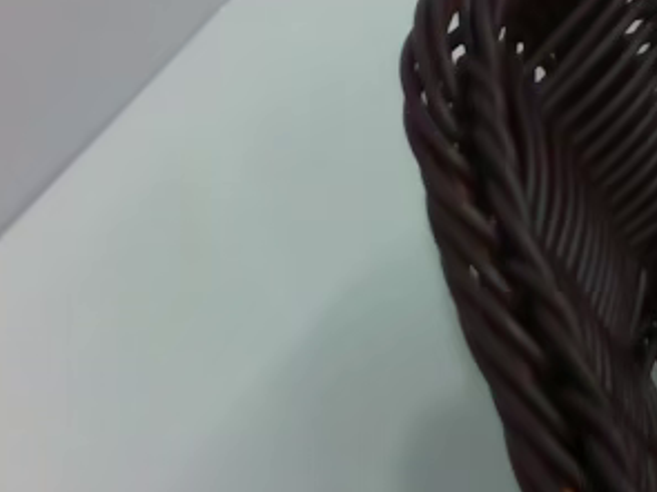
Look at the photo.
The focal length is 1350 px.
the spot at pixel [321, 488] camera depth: 36.7 cm
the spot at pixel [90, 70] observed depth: 40.5 cm
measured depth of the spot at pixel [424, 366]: 37.1 cm
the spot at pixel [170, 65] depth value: 42.8 cm
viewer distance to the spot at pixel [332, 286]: 38.7 cm
